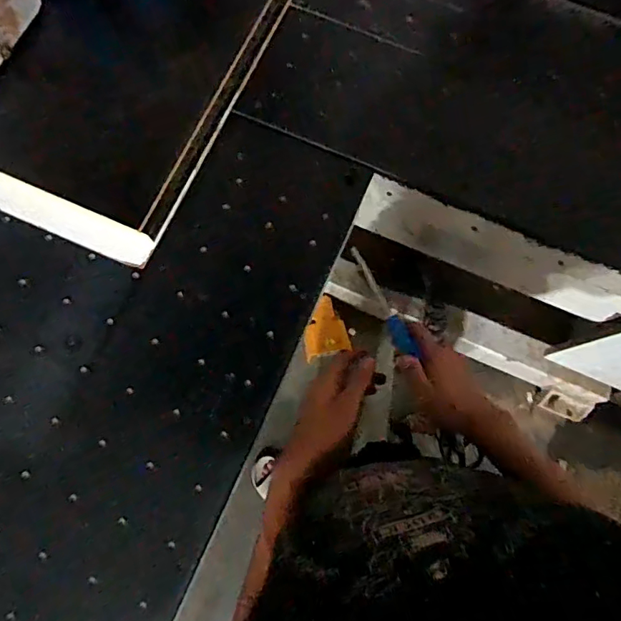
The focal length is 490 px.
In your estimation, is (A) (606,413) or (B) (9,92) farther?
(A) (606,413)

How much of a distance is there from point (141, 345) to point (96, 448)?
0.16m

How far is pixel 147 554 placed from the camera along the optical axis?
67.2 cm

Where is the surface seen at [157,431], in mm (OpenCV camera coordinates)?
(-221, 174, 704)

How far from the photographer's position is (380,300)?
5.249ft

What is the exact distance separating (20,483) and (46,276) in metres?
0.30

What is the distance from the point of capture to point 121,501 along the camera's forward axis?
0.69m

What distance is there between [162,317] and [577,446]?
5.043 ft

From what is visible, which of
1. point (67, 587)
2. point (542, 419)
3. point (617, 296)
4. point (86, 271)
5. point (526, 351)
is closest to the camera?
point (67, 587)

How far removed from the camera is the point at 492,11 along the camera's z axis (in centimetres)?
91.1

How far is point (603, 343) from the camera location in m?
1.42

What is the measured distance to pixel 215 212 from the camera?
79.0cm

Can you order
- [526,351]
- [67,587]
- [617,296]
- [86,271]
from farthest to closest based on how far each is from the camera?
[526,351], [617,296], [86,271], [67,587]

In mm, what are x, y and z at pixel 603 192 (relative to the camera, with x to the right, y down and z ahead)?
(524, -210, 875)

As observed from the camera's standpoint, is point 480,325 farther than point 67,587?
Yes

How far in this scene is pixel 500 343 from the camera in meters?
1.58

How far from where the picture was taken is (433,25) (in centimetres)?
93.9

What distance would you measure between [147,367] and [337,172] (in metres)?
0.42

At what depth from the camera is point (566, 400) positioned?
1.61 metres

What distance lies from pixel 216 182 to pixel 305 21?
34.3 centimetres

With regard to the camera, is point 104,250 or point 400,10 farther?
point 400,10

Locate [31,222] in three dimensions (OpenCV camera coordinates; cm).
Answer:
(-43.4, -13.8, 76.2)

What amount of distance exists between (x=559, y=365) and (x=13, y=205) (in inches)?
59.30
